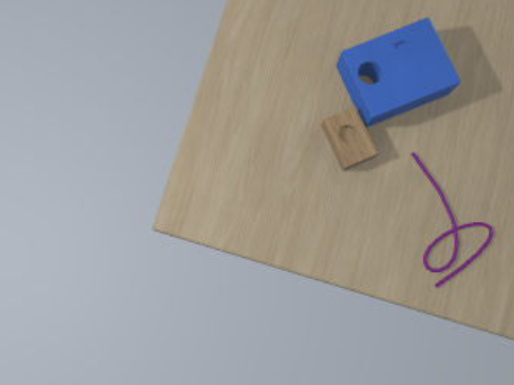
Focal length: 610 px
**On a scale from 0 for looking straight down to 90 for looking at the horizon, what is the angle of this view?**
About 9 deg

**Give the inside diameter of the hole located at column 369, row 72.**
About 28 millimetres

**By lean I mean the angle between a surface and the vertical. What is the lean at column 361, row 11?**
About 90 deg

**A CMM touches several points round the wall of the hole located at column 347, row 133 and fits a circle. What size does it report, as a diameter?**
About 21 millimetres

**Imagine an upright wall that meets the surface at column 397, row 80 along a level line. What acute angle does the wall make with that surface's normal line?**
About 0 deg

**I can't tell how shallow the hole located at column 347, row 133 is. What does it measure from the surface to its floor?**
About 7 millimetres

